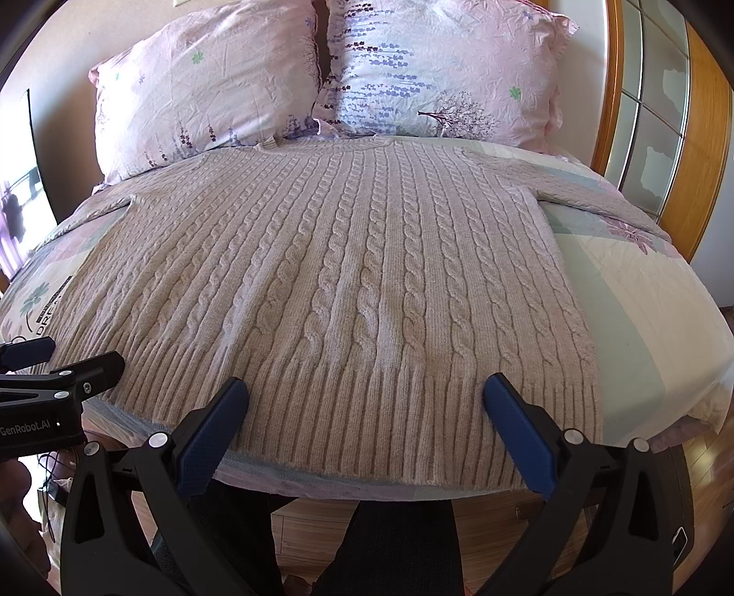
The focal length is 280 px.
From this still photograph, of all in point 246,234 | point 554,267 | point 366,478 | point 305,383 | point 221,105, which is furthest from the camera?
point 221,105

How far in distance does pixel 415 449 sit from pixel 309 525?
78.5cm

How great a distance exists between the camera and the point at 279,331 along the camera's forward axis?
12.8 centimetres

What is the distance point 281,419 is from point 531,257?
6.95 inches

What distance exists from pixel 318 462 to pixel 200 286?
12.5 centimetres

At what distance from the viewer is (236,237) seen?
0.618 ft

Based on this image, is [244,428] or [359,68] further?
[359,68]

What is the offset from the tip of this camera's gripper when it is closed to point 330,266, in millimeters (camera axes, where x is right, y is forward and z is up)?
(-22, 33, 56)

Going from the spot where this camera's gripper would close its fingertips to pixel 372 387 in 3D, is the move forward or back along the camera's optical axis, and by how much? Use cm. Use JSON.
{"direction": "back", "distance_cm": 2.1}

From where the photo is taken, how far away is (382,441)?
9.3 centimetres

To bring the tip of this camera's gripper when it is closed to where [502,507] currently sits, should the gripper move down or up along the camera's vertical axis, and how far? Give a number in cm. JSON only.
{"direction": "down", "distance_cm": 59.0}

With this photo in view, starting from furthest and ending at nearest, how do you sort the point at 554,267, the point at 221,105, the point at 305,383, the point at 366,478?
the point at 221,105, the point at 554,267, the point at 305,383, the point at 366,478

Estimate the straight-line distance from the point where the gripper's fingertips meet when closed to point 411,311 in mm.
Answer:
38

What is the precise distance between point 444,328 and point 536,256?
0.099 metres

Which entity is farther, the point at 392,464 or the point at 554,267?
the point at 554,267

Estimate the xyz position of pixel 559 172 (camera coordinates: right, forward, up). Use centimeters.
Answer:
(32.0, 35.2, 21.2)

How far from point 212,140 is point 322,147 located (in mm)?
224

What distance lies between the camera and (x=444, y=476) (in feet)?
0.269

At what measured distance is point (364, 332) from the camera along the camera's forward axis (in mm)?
128

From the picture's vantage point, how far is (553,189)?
285 mm

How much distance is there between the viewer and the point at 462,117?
1.267 feet

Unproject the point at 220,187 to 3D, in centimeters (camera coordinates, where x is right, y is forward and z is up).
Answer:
(-16.2, 26.7, 12.5)

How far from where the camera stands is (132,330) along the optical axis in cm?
12.2

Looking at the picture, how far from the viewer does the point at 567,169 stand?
0.372m

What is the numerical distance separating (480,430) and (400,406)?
0.033m

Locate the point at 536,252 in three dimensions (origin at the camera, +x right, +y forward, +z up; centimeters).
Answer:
(11.9, 17.1, 3.3)

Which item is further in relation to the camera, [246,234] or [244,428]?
[246,234]
